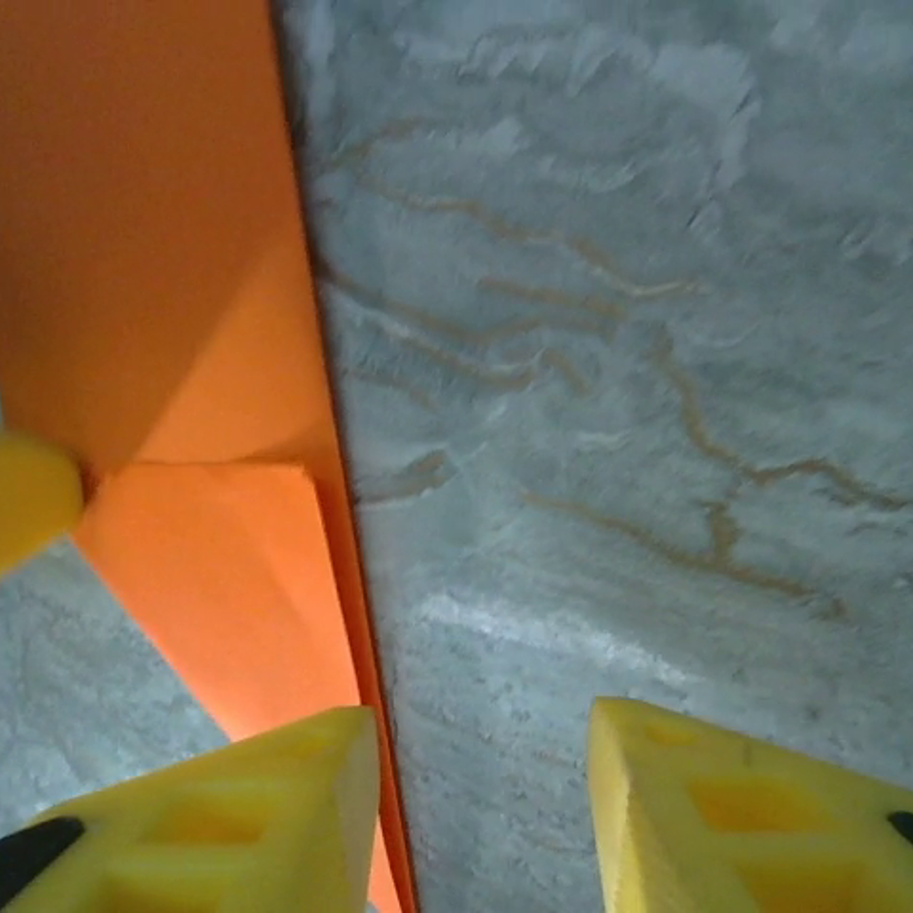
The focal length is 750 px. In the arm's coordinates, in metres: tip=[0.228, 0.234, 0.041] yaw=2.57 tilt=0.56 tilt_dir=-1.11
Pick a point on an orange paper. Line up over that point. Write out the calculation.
Orange paper: pixel (116, 128)
Where the gripper would land: (564, 657)
Offset right in the picture ≈ -0.087 m
Offset up in the picture ≈ 0.090 m
Picture right, in the arm's axes = (cos(yaw), sin(yaw)) = (cos(2.57), sin(2.57)) = (-0.841, 0.541)
Picture up, in the arm's axes = (-sin(yaw), cos(yaw)) = (-0.541, -0.841)
Move = offset right × picture right + offset up × picture up = -0.087 × (-0.841, 0.541) + 0.090 × (-0.541, -0.841) = (0.024, -0.123) m
Target = tip + move = (0.228, 0.234) + (0.024, -0.123) = (0.252, 0.111) m
Distance to move = √(0.024² + (-0.123)²) = 0.125 m
Already lined up (within 0.02 m)? 0.125 ≥ 0.02, so no
